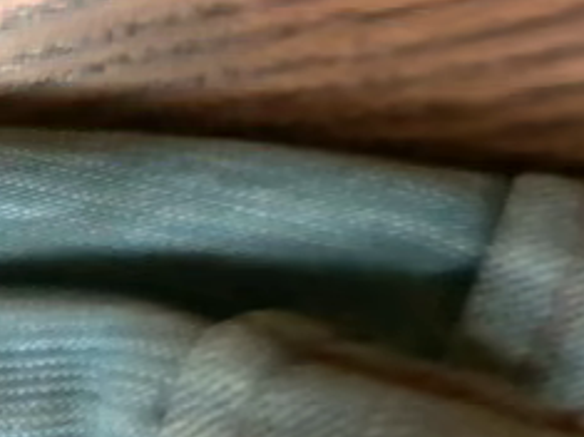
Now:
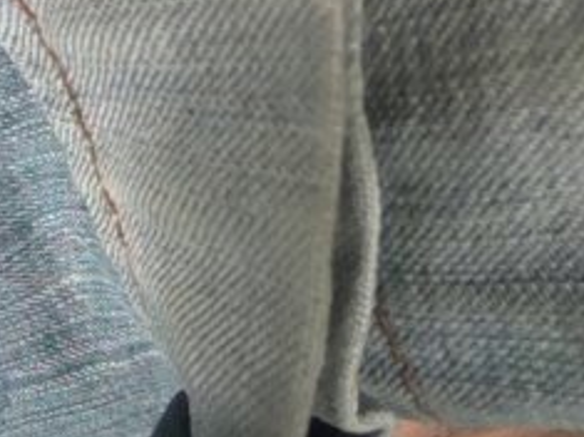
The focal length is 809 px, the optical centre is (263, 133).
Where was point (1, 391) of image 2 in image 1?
out of view
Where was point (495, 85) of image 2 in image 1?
out of view
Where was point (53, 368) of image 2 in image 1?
out of view
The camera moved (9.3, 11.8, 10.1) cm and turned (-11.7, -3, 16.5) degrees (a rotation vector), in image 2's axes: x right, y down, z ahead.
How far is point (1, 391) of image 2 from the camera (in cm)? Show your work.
Match in image 1: out of view, so can't triangulate
Depth ≈ 9.6 cm
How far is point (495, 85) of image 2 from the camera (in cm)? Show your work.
Match in image 1: out of view, so can't triangulate
Depth ≈ 6.6 cm
